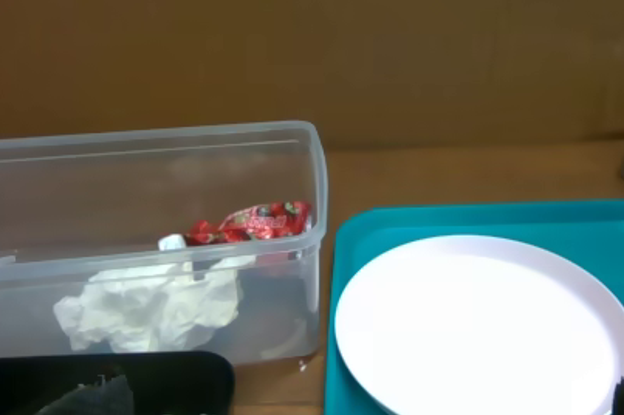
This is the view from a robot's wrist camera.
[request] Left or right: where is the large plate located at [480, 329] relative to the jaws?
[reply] Right.
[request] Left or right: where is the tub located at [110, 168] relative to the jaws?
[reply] Left.
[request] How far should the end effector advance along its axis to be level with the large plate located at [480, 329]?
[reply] 20.1cm.
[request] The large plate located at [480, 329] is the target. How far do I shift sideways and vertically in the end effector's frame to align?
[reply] Right: 7.2cm / down: 14.6cm.
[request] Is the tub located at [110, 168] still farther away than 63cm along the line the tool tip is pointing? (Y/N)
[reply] N.
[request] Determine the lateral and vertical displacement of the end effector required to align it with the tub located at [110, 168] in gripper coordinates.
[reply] Left: 21.8cm / down: 7.4cm.
